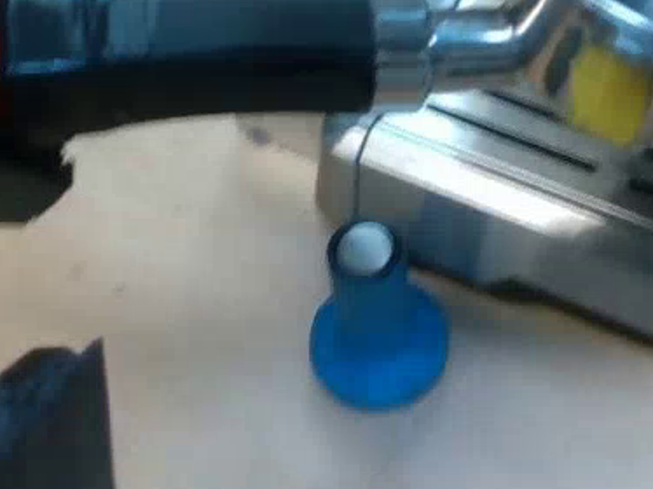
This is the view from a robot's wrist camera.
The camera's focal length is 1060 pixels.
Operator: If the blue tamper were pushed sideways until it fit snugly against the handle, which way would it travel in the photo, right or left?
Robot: left
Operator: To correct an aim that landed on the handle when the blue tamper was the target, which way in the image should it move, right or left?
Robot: right
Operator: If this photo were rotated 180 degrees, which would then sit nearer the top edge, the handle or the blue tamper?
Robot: the blue tamper
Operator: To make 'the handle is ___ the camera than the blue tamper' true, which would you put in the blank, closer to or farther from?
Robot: closer to
